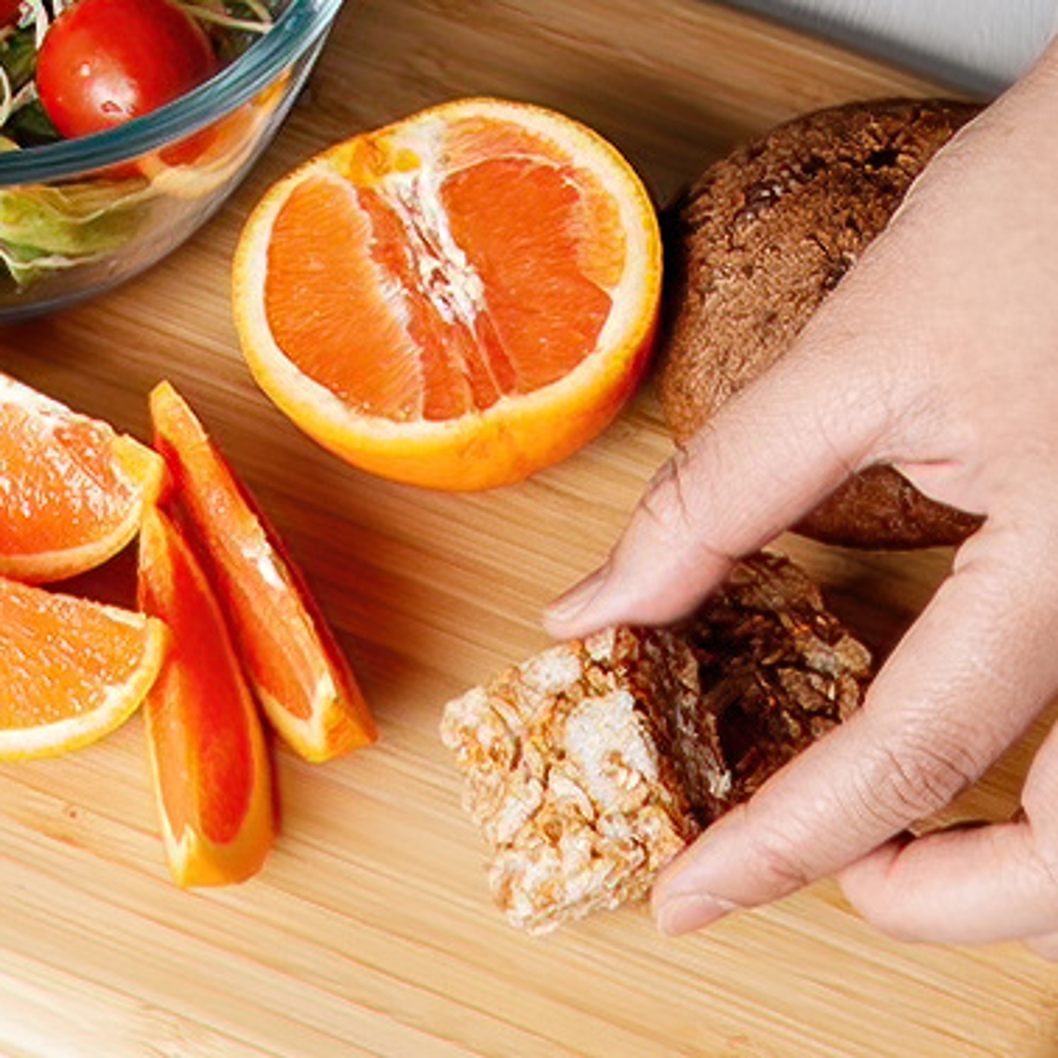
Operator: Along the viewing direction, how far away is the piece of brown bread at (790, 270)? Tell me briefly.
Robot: Around 0.736 metres.
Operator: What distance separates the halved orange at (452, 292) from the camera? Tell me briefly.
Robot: Around 0.747 metres.
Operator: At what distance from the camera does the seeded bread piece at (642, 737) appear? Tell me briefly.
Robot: About 0.703 metres from the camera.
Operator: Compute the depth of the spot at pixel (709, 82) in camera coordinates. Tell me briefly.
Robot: Roughly 0.807 metres.
